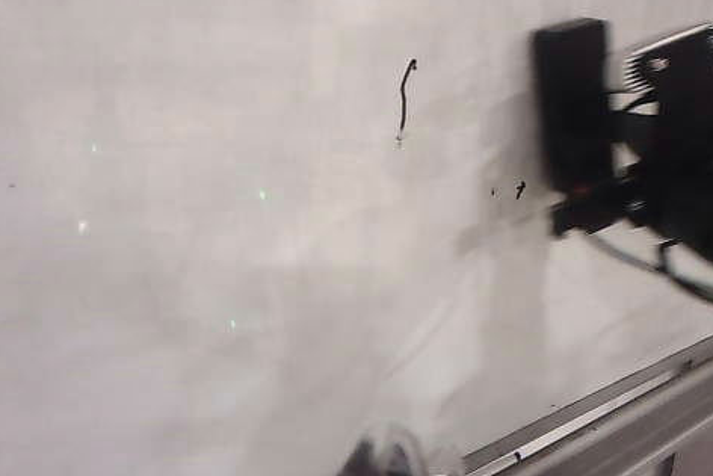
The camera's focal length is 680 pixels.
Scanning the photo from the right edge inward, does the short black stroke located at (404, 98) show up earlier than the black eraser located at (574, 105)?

no

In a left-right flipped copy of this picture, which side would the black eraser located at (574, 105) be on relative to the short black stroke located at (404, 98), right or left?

left

